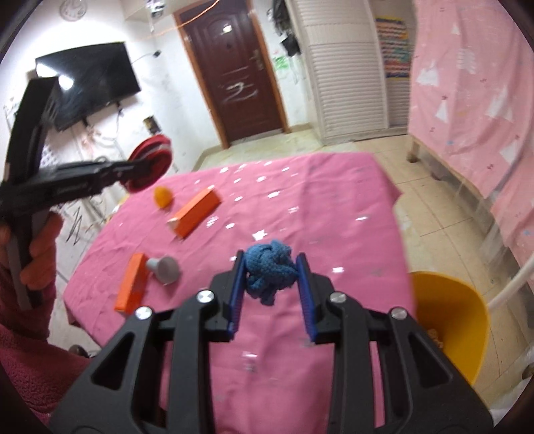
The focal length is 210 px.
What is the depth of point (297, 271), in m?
0.108
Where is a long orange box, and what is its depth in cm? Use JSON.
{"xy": [197, 215], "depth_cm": 29.4}
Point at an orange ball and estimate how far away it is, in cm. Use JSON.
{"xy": [163, 197], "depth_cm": 34.9}
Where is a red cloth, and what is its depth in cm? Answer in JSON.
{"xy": [152, 164], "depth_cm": 17.5}
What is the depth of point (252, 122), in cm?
243.7
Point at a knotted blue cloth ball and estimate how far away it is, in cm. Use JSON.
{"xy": [271, 270], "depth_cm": 10.2}
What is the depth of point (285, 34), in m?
1.371
